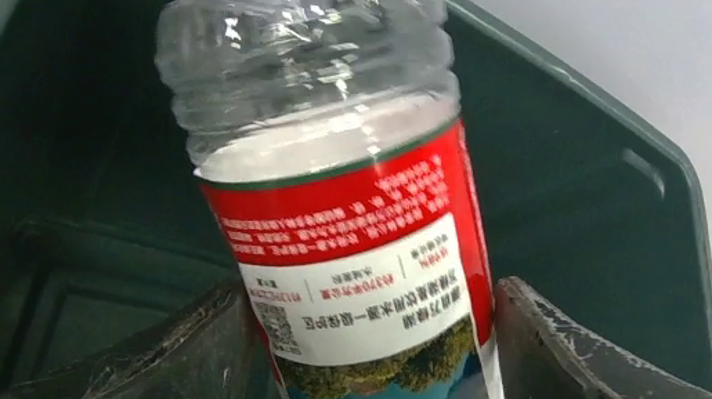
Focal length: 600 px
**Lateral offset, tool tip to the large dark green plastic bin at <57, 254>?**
Left by 23.5 centimetres.

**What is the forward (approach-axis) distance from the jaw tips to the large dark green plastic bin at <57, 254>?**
16.0 centimetres.

